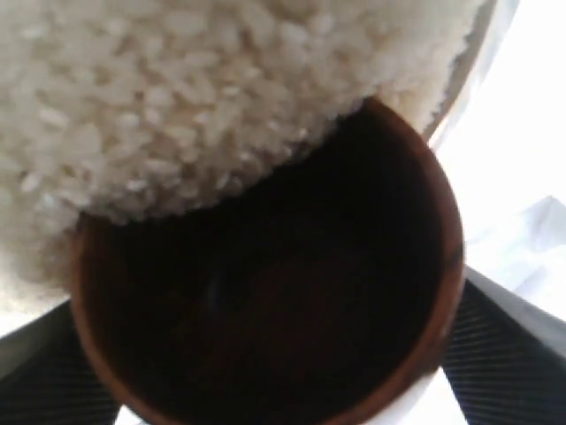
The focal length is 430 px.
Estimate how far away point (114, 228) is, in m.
0.095
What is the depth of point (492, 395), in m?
0.090
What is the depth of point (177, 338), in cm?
11.1
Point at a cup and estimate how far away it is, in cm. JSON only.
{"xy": [295, 303], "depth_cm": 12.4}
